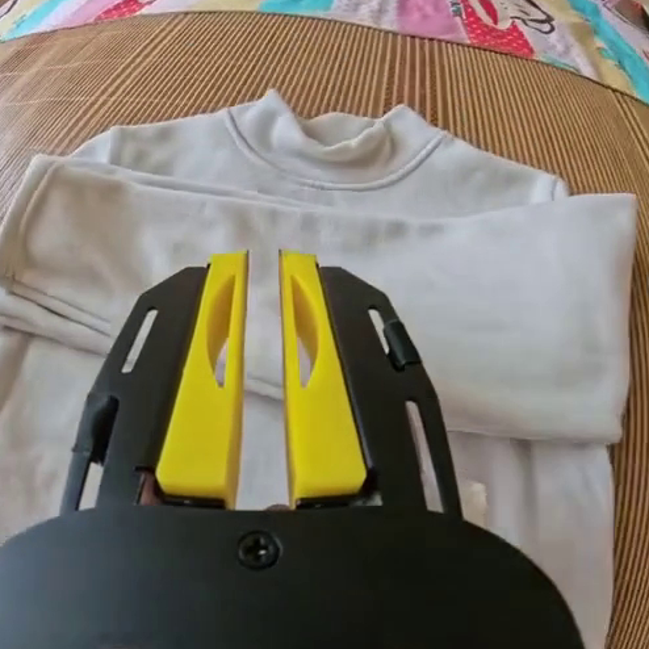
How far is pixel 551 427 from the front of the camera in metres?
0.20

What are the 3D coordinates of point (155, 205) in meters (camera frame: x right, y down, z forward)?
(-0.118, -0.082, 0.231)

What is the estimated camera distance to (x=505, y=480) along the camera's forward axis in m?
0.20

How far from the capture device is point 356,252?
24.0 centimetres

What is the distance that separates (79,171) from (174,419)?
24.4 centimetres

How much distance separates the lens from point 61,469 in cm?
18.3

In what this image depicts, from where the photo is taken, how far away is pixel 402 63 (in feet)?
1.23

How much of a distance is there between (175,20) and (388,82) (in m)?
0.35

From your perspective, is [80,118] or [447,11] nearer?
[80,118]

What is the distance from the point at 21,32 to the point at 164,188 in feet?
2.44

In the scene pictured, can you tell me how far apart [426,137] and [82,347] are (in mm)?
315

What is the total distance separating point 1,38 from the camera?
1.394 feet

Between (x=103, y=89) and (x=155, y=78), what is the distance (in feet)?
0.23

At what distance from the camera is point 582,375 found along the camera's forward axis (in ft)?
0.65

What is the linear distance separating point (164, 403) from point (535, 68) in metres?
0.59

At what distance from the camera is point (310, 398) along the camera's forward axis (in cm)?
7.8

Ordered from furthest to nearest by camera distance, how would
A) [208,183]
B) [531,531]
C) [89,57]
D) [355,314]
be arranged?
[89,57] > [208,183] > [531,531] > [355,314]

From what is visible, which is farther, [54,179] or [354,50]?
[354,50]

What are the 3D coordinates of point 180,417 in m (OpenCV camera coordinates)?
(-0.028, 0.019, 0.070)

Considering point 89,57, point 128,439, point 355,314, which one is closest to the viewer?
point 128,439

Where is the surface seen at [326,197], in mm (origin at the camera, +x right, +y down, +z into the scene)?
(3, -92, 261)

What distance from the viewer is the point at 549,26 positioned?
451mm

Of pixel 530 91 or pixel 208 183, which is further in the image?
pixel 530 91
